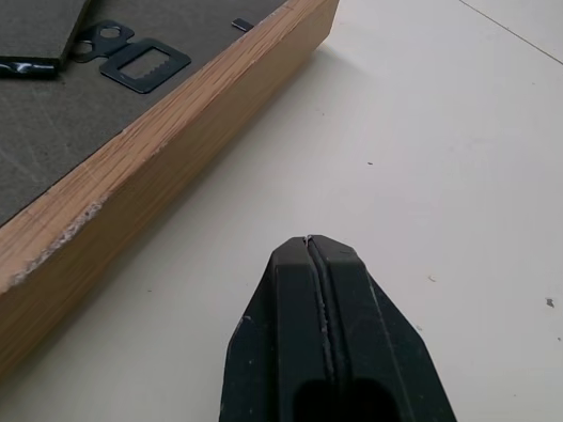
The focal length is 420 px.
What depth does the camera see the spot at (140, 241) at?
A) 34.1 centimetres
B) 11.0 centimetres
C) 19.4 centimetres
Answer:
B) 11.0 centimetres
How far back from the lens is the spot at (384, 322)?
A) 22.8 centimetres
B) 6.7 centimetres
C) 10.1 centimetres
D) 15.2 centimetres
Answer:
B) 6.7 centimetres
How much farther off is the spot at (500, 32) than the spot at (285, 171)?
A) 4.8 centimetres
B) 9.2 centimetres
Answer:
B) 9.2 centimetres
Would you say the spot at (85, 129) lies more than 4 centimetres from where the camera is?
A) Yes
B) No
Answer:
A) Yes
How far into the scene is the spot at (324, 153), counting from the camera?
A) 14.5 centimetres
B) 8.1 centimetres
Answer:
A) 14.5 centimetres
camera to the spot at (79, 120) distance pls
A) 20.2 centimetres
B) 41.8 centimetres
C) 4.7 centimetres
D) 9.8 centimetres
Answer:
D) 9.8 centimetres
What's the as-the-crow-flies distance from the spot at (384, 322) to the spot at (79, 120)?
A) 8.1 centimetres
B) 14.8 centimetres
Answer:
A) 8.1 centimetres
